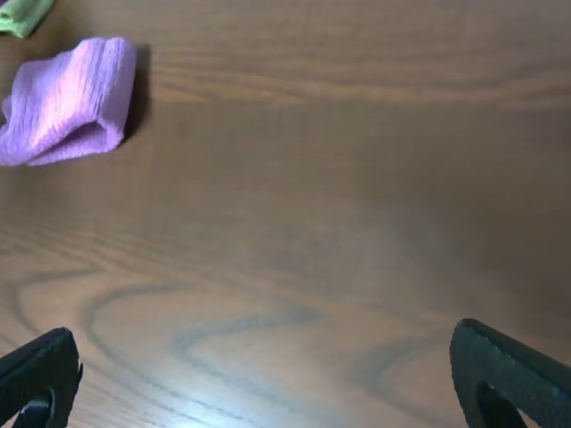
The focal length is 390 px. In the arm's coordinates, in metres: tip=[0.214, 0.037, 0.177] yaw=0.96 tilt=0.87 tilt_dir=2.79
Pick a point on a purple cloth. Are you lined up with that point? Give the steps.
Purple cloth: pixel (66, 105)
Going straight down, the gripper lands at: (336, 367)
Offset right in the picture ≈ -0.232 m
Offset up in the picture ≈ 0.231 m
Picture right, in the arm's axes = (cos(yaw), sin(yaw)) = (cos(0.96), sin(0.96)) = (0.574, 0.819)
Picture up, in the arm's axes = (-sin(yaw), cos(yaw)) = (-0.819, 0.574)
Move = offset right · picture right + offset up · picture up = -0.232 · (0.574, 0.819) + 0.231 · (-0.819, 0.574) = (-0.322, -0.057) m
Target = tip + move = (0.214, 0.037) + (-0.322, -0.057) = (-0.108, -0.020) m
Distance to move = √((-0.322)² + (-0.057)²) = 0.327 m
Lined up (within 0.02 m)? 0.327 ≥ 0.02, so no
